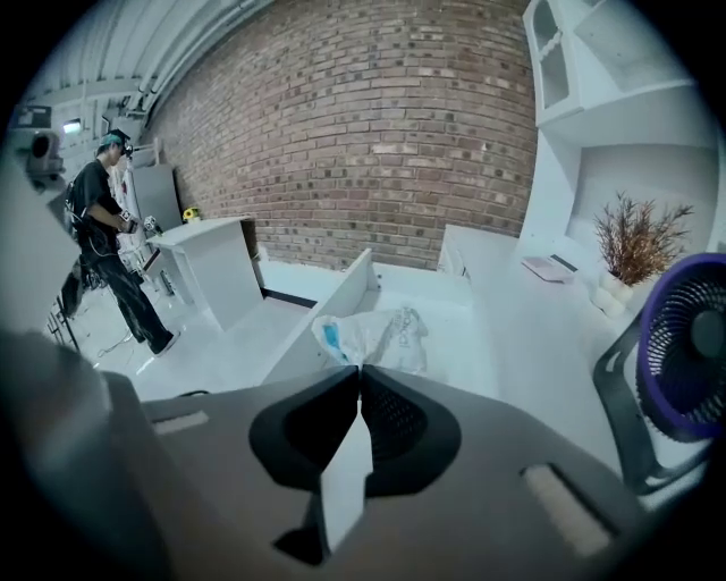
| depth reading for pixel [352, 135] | 721 mm. |
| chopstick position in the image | Chopstick not found. |
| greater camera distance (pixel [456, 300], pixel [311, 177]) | Pixel [311, 177]. |
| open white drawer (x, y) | [459, 345] |
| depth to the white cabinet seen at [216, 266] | 974 mm. |
